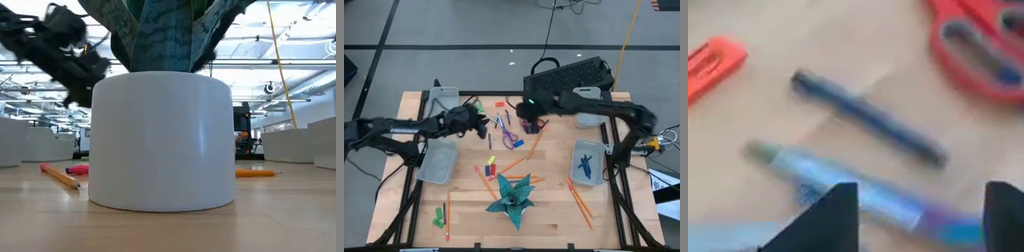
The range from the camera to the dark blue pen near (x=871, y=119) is 276 mm.
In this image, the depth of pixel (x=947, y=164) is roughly 271 mm.
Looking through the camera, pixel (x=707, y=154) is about 253 mm away.
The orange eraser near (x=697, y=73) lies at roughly 273 mm from the camera.
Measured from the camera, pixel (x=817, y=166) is 255 mm away.
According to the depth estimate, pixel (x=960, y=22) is 316 mm from the camera.
